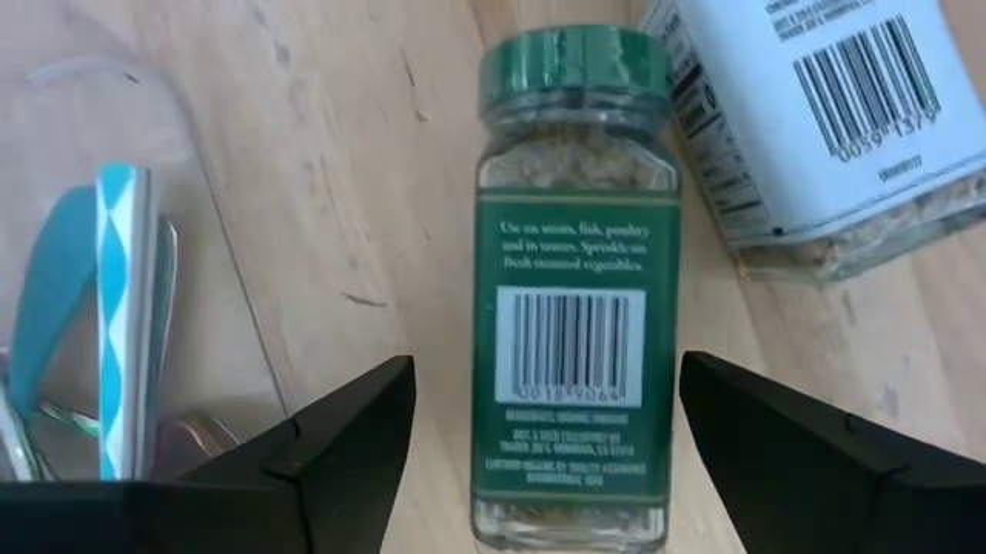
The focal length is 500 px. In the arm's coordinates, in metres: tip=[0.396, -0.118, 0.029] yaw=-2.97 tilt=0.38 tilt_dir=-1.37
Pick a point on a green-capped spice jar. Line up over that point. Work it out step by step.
Green-capped spice jar: pixel (573, 293)
Spot straight below the gripper: (543, 369)
Error right in the picture ≈ 0.006 m
Error up in the picture ≈ 0.016 m
Picture right, in the arm's axes = (cos(yaw), sin(yaw)) = (cos(-2.97), sin(-2.97)) = (-0.985, -0.171)
Picture up, in the arm's axes = (-sin(yaw), cos(yaw)) = (0.171, -0.985)
Move = error right × picture right + error up × picture up = 0.006 × (-0.985, -0.171) + 0.016 × (0.171, -0.985) = (-0.003, -0.017) m
Goal = tip + move = (0.396, -0.118) + (-0.003, -0.017) = (0.393, -0.135) m
Length of the move = √((-0.003)² + (-0.017)²) = 0.017 m
Lined up before moving (within 0.02 m)? 0.017 < 0.02, so yes
